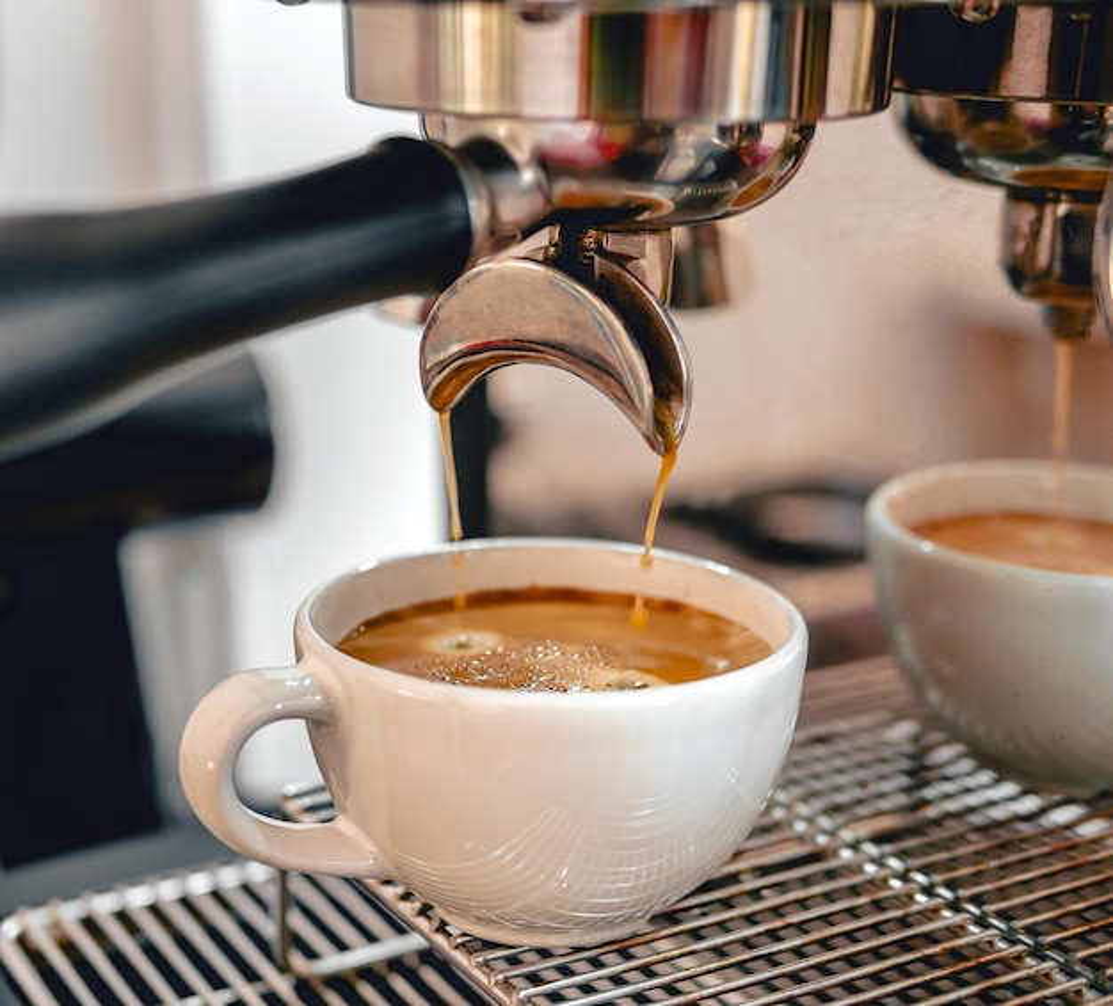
Relative to the camera, the dark coffee liquid at pixel x=555, y=642 sits at a depth of forty-eight centimetres.
The dark coffee liquid at pixel x=555, y=642 lies at a distance from the cup rim at pixel x=566, y=699 of about six centimetres.
The metal spout at pixel x=562, y=340 is at a depth of forty-two centimetres.
The white ceramic cup at pixel x=516, y=758 is at a depth of forty-three centimetres.
In the real scene, the metal spout at pixel x=562, y=340 and the white ceramic cup at pixel x=516, y=758 are separated by seven centimetres, point to point.
From the viewpoint of this photo, the cup rim at pixel x=566, y=699 is forty-three centimetres away.
Measured from the camera, the point at x=1112, y=383 is fifty-one centimetres away.
